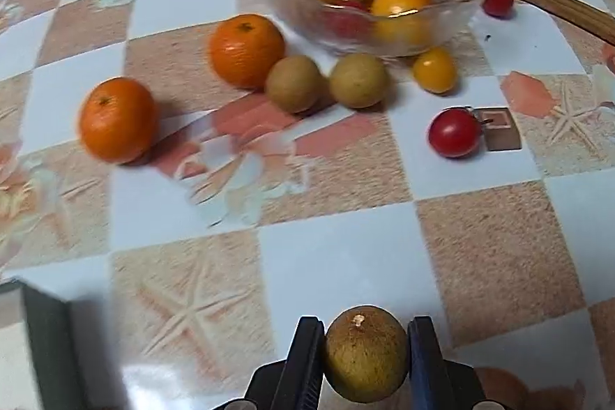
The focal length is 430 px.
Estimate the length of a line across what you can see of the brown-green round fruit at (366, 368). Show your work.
Real size ≈ 2.7 cm
Edge pixels: (366, 305), (366, 404)
Apparent size = 404 - 305 = 99 px
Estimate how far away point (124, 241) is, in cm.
16.2
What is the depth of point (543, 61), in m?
0.225
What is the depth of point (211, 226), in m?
0.169
